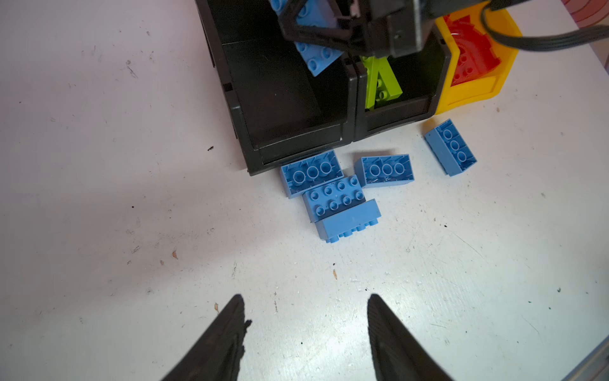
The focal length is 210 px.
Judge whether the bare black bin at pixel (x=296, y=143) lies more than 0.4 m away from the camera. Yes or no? No
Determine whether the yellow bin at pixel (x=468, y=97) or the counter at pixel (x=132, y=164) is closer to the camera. The counter
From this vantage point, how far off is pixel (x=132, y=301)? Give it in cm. 20 cm
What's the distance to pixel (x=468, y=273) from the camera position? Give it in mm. 266 mm
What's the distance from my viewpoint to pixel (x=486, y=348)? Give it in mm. 248 mm
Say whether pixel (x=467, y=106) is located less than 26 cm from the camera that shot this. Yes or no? No
